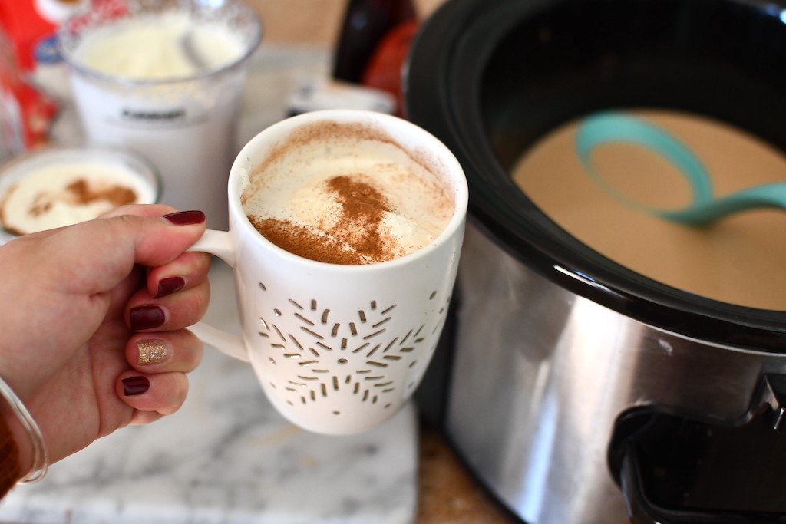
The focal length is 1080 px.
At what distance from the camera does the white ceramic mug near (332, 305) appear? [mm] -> 373 mm
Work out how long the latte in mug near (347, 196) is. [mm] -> 79 mm
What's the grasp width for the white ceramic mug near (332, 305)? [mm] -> 96 mm
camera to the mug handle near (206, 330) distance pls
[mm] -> 432 mm
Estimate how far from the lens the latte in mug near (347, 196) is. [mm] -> 403 mm
